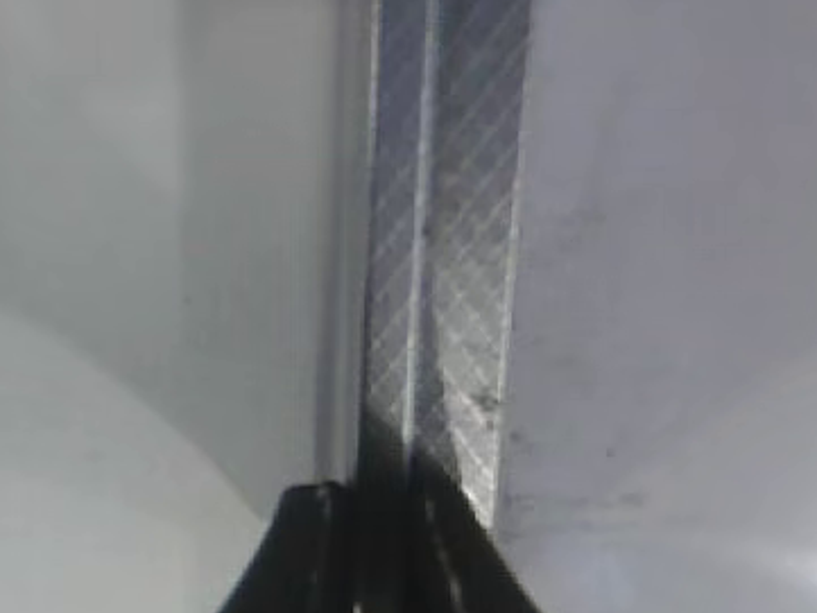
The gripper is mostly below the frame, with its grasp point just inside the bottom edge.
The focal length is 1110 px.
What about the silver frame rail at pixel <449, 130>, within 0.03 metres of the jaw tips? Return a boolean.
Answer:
false
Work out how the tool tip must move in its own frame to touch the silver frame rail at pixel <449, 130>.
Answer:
right 0.007 metres / up 0.049 metres / forward 0.012 metres
